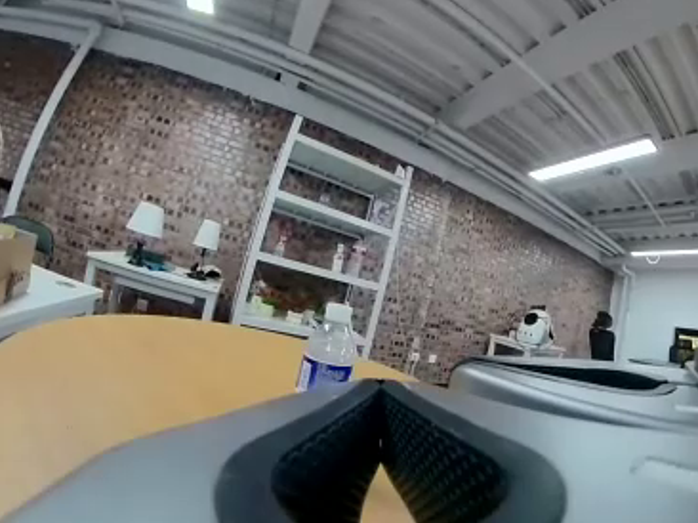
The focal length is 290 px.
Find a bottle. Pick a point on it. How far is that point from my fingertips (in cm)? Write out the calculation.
Where the fingertips would meet: pixel (393, 370), depth: about 11.0 cm
Bottle: pixel (328, 357), depth: about 31.3 cm
Forward = object depth - fingertip depth = 31.3 - 11.0 = 20.3 cm
Right of the fingertips: about -5.9 cm
Down from the fingertips: about 8.4 cm
Straight-line distance = sqrt(forward^2 + right^2 + down^2) = sqrt(20.3^2 + (-5.9)^2 + 8.4^2) = 22.7 cm
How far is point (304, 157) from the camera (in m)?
2.185
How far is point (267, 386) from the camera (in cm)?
54.8
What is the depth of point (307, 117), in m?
2.531
